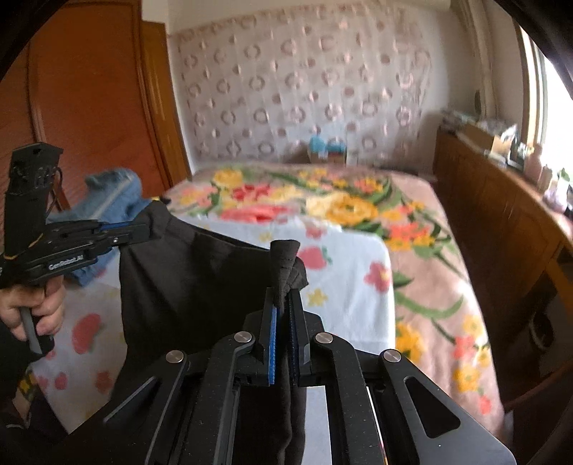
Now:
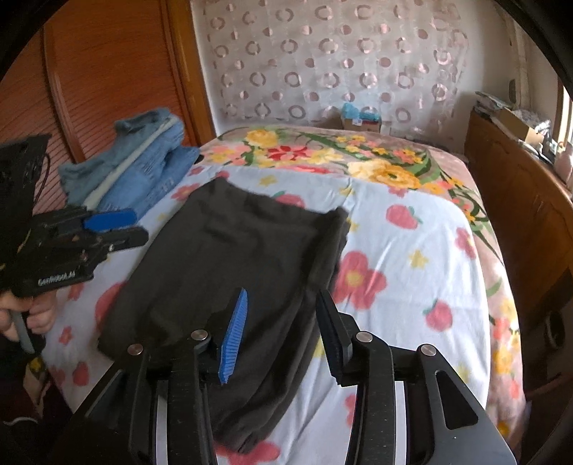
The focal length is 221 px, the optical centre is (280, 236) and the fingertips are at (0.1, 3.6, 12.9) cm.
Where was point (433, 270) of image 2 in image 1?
[331, 307]
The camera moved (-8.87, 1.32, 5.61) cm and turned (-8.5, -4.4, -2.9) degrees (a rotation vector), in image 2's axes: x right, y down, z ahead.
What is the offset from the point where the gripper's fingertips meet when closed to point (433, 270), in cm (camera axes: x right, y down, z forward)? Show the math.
Same point in image 1: (331, 307)
Lens distortion: too large to triangulate
Depth ≈ 19.3 cm
Right of the camera ≈ 16.3 cm
Down from the camera ≈ 3.6 cm
From the fingertips = (right, down, depth) - fingertips = (16.3, 3.6, 19.3) - (0.1, 3.6, 12.9) = (16.2, 0.0, 6.4) cm
Would the fingertips close on that exact spot? no
